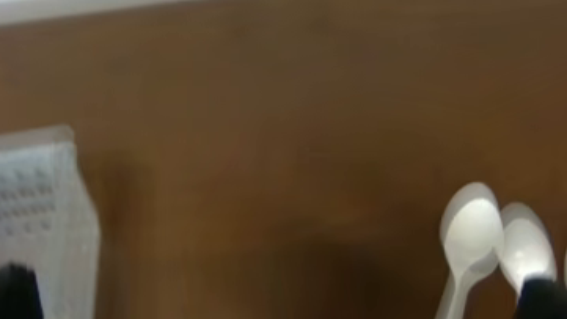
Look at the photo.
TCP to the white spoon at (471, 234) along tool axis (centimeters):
21.8
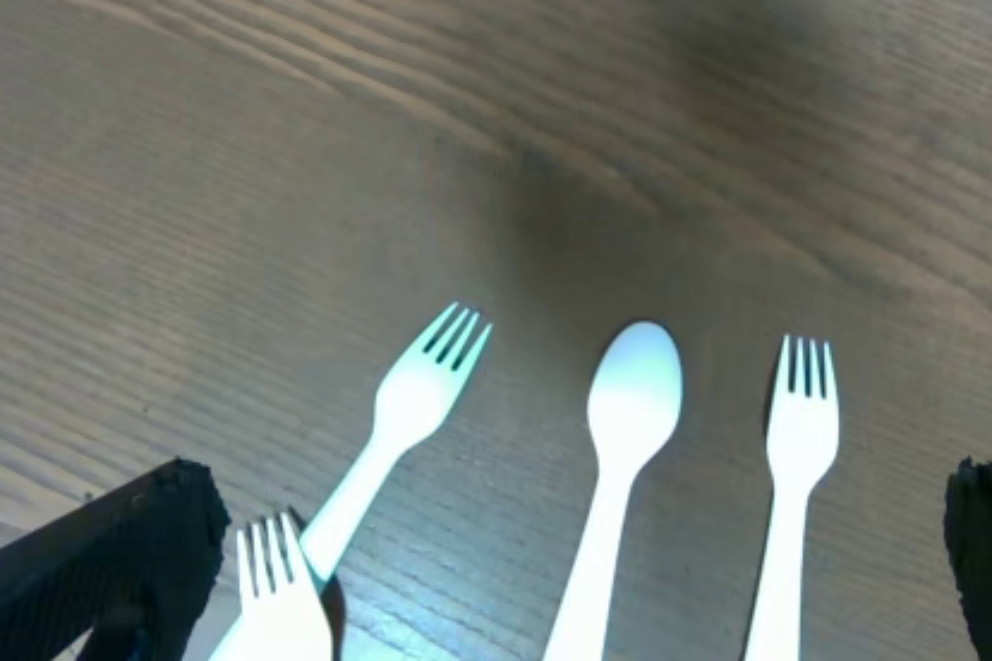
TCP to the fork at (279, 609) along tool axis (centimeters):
10.8
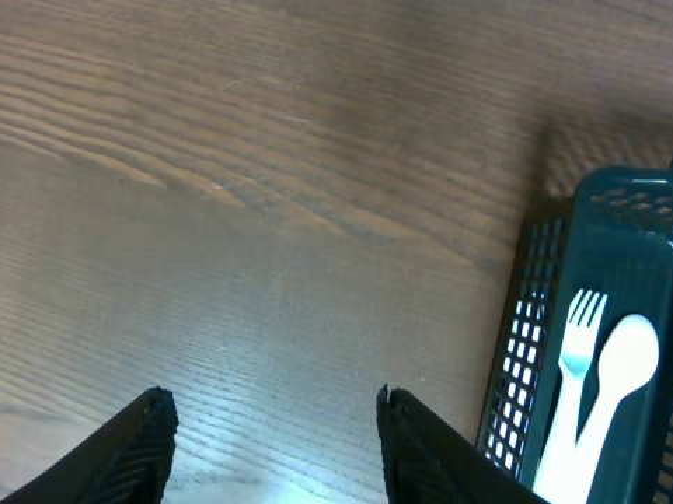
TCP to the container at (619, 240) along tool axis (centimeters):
20.4
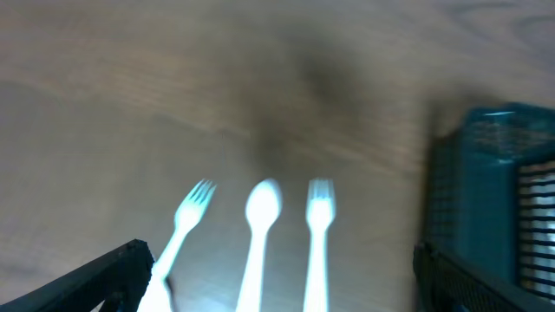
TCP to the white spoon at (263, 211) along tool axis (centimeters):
17.7
